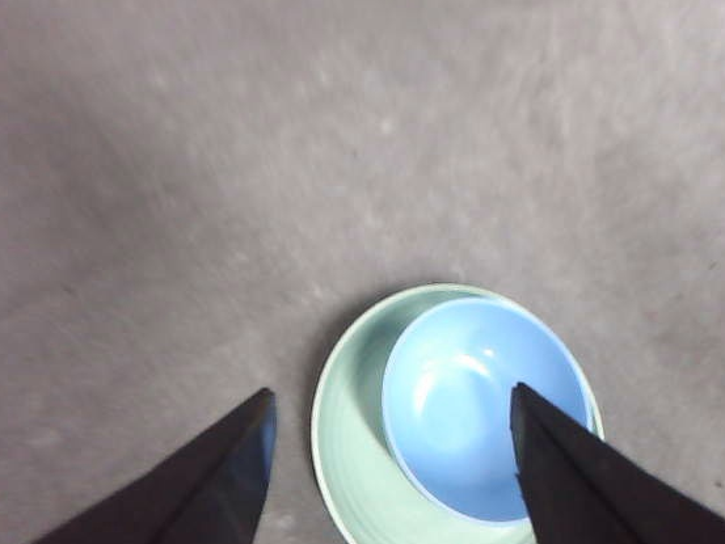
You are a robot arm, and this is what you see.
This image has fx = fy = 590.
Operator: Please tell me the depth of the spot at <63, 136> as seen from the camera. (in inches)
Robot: About 17.0 in.
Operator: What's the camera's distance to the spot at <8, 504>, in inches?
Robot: About 13.4 in.
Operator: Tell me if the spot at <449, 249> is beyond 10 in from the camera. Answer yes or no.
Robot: Yes.
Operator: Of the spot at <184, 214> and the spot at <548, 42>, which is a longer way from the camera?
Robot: The spot at <548, 42>.
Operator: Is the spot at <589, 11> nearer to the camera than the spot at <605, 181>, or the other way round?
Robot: The spot at <605, 181>.
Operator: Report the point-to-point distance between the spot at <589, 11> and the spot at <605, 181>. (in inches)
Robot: About 8.2 in.
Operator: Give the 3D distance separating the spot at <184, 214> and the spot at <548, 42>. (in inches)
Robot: About 15.4 in.
